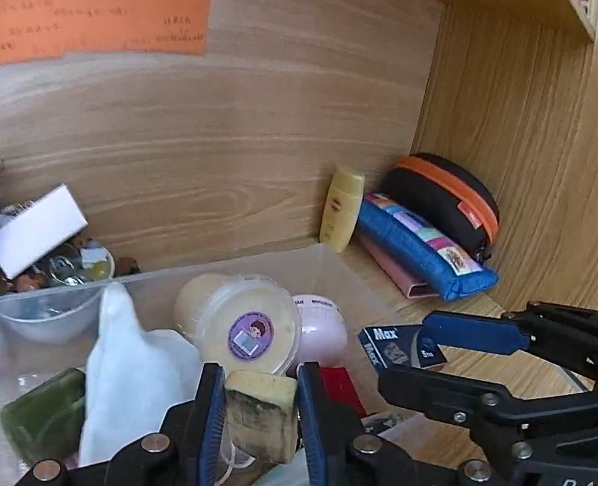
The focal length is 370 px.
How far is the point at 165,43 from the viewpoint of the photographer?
0.825 ft

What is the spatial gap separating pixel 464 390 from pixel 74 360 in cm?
25.2

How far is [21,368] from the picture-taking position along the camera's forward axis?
0.637ft

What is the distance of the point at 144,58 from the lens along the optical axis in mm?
248

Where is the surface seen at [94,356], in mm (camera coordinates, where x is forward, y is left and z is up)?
(127, 83, -45)

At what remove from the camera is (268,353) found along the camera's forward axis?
19.8cm

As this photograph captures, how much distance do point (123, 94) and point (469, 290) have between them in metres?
0.365

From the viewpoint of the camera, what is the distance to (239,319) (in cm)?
18.5

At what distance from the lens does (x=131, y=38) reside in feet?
0.763

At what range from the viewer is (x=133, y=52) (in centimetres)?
23.9

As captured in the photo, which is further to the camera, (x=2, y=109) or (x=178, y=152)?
(x=178, y=152)

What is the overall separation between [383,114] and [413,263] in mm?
193

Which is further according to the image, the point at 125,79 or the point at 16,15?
the point at 125,79

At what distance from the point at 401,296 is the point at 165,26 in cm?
34.7

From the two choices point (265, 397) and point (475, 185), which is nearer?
point (265, 397)

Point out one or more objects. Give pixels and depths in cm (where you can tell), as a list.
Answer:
- green block (43, 418): 12.3 cm
- clear plastic bin (325, 256)
- white cloth (127, 366): 12.2 cm
- round cream tub (246, 329): 18.9 cm
- blue Max razor blade box (401, 346): 15.7 cm
- worn yellowish eraser (262, 413): 11.0 cm

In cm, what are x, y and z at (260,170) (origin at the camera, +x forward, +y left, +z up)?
(37.0, 3.9, 7.5)

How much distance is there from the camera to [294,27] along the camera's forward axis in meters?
0.309
